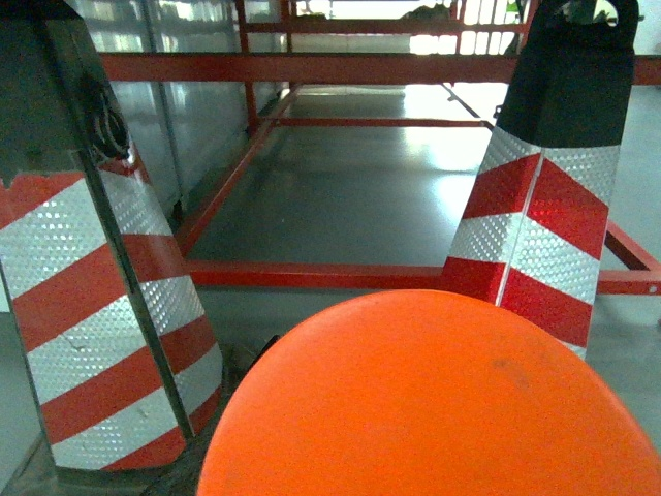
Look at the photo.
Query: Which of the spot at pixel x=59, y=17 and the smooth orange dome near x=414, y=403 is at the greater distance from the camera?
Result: The spot at pixel x=59, y=17
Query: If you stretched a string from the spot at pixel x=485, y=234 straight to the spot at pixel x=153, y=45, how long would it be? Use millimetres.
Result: Roughly 1109 millimeters
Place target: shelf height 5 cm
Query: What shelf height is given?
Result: 5 cm
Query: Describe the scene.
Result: A large, smooth orange rounded object fills the bottom of the view, between two gripper fingers with red and white diagonal stripes. Behind it are red frame bars around a grey surface, with a shiny grey wall on the left. Bright light comes in at the top of the background.
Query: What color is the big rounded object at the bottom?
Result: Orange
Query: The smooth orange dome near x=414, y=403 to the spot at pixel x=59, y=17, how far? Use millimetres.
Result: Roughly 478 millimeters
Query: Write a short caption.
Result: An orange dome sits in front of a red metal frame, between two striped gripper fingers.
